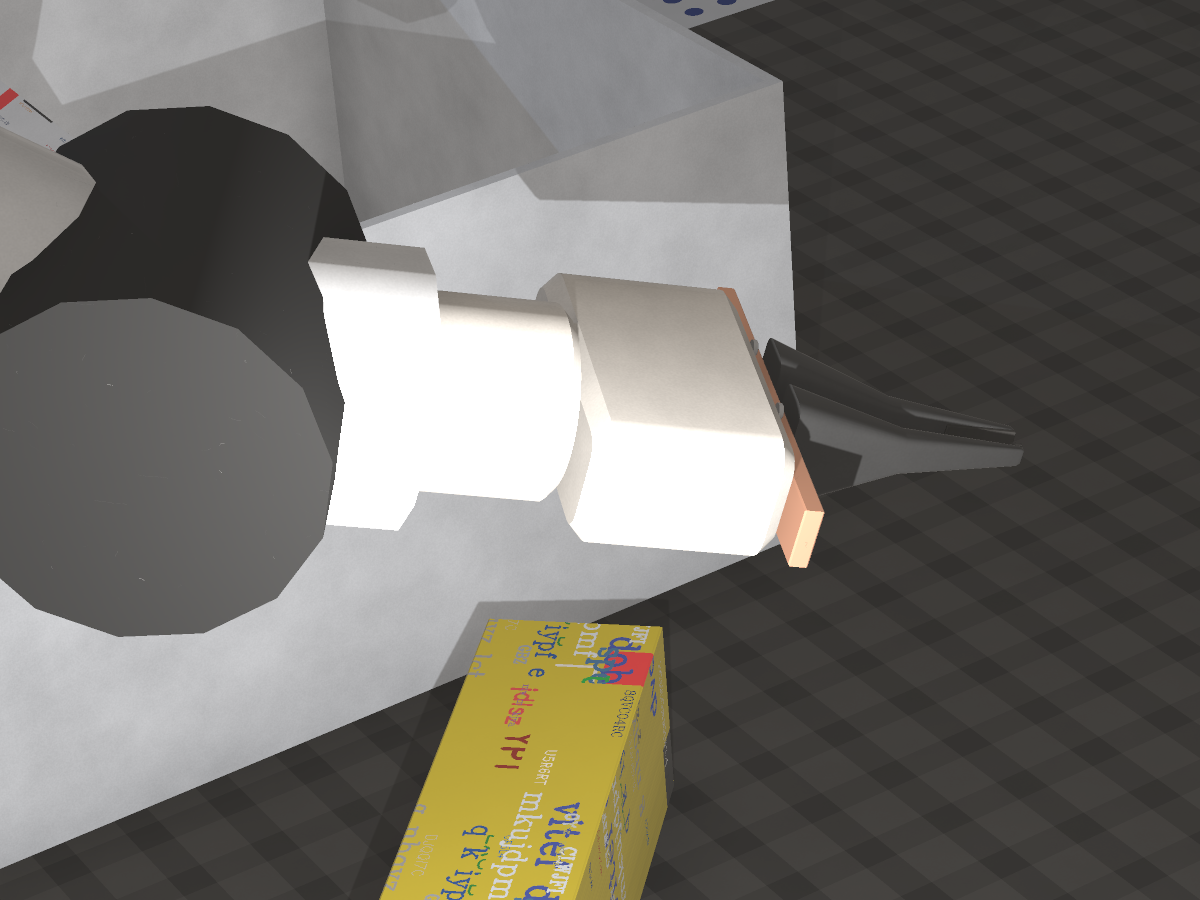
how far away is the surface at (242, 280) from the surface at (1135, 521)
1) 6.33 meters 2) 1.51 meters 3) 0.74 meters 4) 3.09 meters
3) 0.74 meters
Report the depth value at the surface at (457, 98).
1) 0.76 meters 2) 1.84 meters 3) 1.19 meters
2) 1.84 meters
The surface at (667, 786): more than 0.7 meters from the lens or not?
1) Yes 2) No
1) Yes
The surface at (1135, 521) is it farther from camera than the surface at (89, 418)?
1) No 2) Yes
2) Yes
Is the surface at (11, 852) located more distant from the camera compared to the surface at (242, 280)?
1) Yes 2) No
1) Yes
